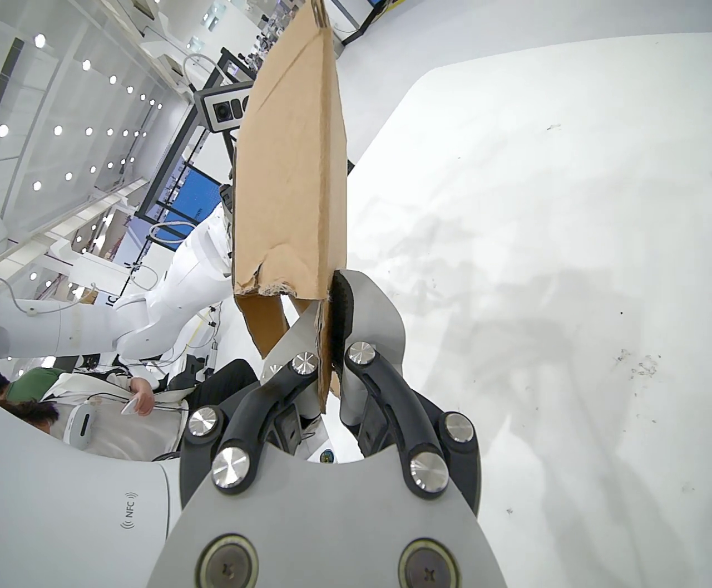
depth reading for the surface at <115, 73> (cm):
394.7
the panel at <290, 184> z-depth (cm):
9.3
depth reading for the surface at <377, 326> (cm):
9.9
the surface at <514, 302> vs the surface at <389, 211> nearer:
surface at <514, 302>
